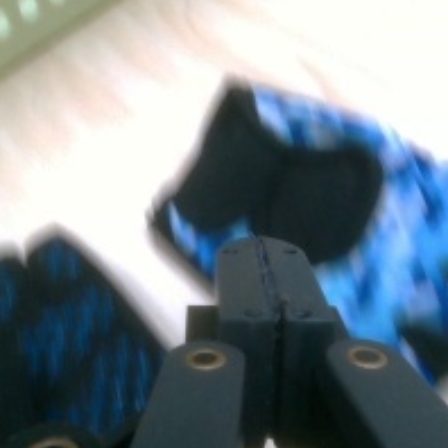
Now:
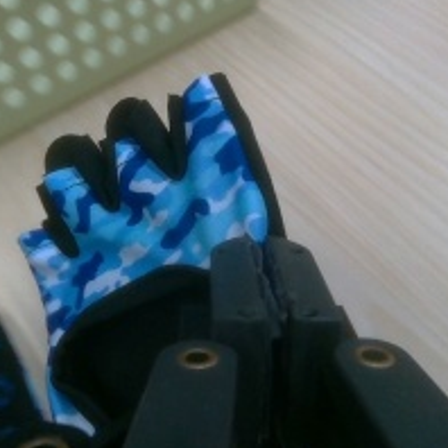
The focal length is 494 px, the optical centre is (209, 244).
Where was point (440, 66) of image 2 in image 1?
out of view
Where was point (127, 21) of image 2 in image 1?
out of view
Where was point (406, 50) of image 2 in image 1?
out of view
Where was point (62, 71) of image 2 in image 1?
out of view
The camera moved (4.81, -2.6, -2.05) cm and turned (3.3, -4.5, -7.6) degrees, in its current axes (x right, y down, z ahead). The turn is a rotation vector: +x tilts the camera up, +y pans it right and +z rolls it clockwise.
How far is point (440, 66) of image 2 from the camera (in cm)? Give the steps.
Match in image 1: out of view, so can't triangulate
Depth by eye: about 27.4 cm
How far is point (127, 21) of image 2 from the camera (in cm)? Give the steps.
Match in image 1: out of view, so can't triangulate
Depth by eye: about 25.1 cm
